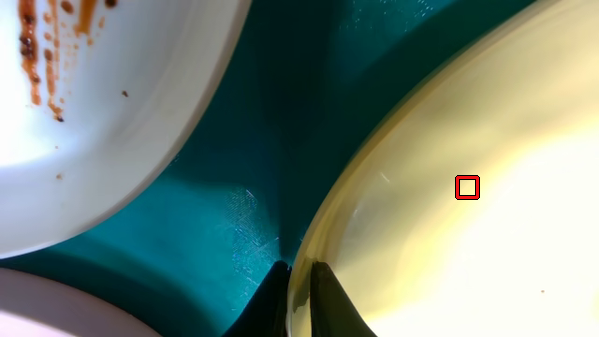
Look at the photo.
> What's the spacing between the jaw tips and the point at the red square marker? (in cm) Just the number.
5.7
